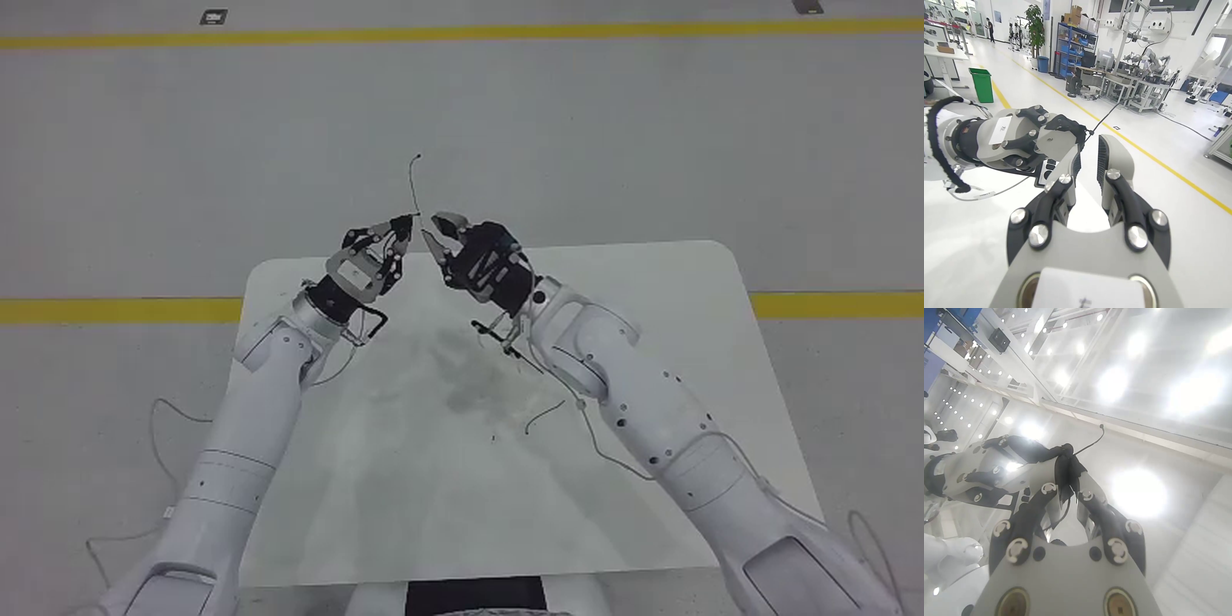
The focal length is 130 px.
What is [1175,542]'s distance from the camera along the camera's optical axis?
3969 mm

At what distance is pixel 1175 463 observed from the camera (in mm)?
4053

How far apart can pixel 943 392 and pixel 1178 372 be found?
8.728 meters

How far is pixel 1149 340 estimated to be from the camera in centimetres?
376.5

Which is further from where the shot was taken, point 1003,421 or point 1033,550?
point 1003,421

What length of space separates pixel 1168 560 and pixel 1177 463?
285.8 cm

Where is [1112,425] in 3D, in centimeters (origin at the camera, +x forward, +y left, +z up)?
(395.1, -100.4, 109.5)

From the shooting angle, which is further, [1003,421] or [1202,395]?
[1003,421]

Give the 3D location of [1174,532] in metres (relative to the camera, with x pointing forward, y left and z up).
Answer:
(4.007, -2.787, -2.053)

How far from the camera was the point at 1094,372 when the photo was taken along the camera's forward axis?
4.351 metres

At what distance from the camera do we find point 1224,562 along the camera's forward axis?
3.298 m

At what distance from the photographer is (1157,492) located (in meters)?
4.175

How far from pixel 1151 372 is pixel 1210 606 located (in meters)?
5.925

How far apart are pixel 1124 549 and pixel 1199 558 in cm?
541.7

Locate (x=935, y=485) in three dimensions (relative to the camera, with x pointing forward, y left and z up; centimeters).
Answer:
(14.4, 16.9, -2.9)

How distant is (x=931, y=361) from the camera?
4.015 metres

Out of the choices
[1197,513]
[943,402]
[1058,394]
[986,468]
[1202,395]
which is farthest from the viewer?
[943,402]

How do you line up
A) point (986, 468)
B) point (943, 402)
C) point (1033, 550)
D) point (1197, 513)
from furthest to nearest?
1. point (943, 402)
2. point (1197, 513)
3. point (986, 468)
4. point (1033, 550)

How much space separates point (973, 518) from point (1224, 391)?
8971 millimetres

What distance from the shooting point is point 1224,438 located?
3170 mm

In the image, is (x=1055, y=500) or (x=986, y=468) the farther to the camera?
(x=986, y=468)

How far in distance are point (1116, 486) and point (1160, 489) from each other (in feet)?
4.209

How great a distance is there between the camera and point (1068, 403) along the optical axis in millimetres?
4806
